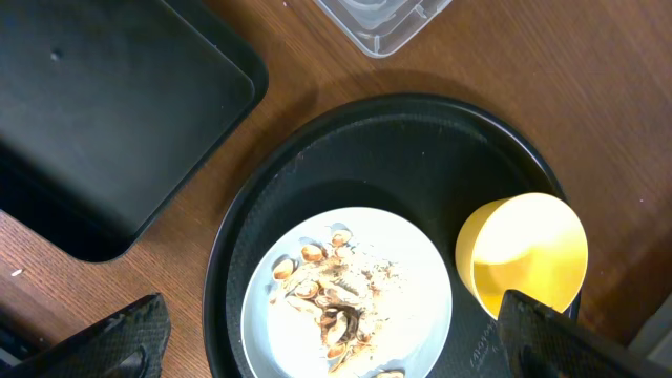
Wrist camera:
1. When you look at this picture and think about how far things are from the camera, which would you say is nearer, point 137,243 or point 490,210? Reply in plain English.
The nearer one is point 137,243.
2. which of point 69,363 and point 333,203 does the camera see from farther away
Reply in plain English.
It's point 333,203.
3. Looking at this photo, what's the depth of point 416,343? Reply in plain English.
About 12.7 in from the camera.
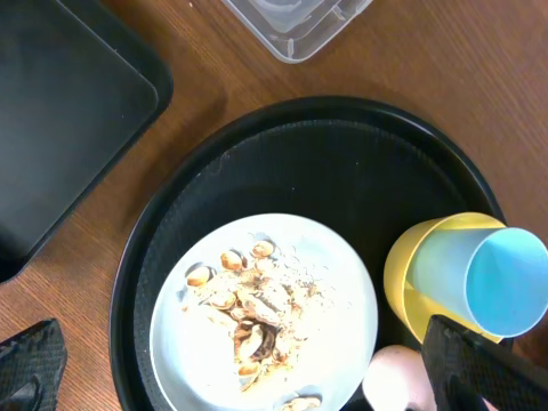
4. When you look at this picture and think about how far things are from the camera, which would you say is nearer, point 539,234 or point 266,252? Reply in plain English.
The nearer one is point 266,252.
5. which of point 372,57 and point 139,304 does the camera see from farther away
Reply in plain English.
It's point 372,57.
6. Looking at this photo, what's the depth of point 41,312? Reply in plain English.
About 10.2 in from the camera.
